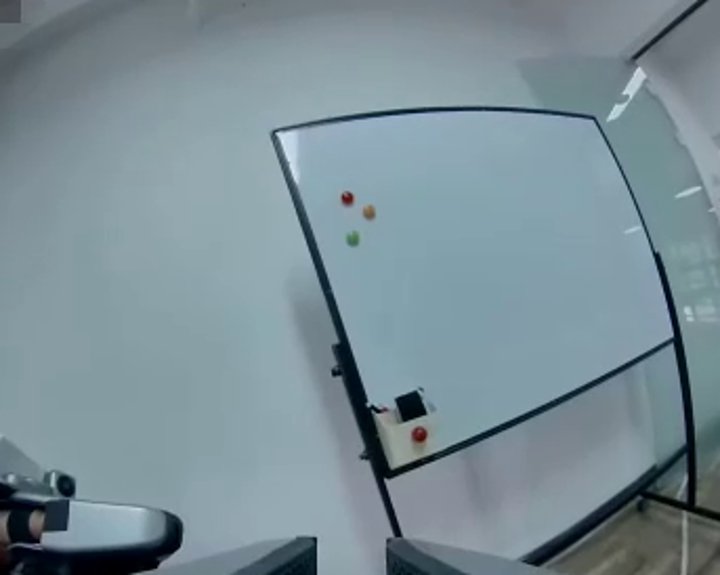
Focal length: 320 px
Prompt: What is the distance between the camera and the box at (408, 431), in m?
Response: Around 0.557 metres

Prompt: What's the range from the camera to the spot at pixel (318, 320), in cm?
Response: Around 108.2 centimetres

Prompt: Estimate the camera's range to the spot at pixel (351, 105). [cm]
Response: Around 138.7 centimetres

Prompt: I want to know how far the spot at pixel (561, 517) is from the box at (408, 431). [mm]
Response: Around 1153 millimetres

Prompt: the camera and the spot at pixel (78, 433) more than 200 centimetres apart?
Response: No

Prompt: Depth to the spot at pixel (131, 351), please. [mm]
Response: Around 948 millimetres

